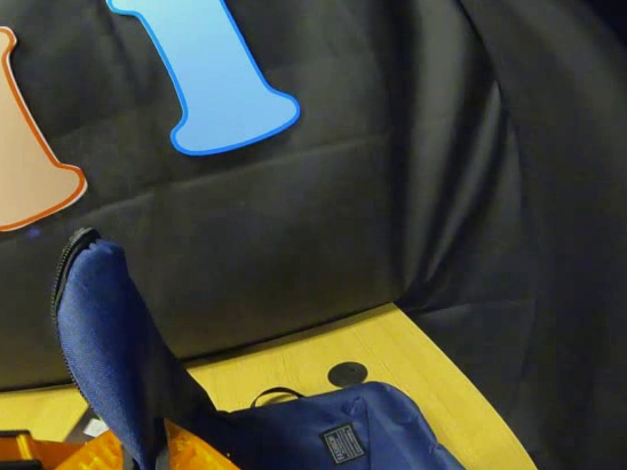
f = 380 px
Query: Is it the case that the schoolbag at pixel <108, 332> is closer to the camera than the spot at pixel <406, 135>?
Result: yes
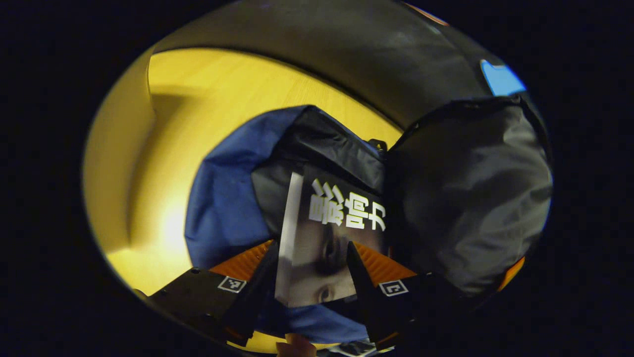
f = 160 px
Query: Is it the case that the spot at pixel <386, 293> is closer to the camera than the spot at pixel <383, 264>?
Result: yes
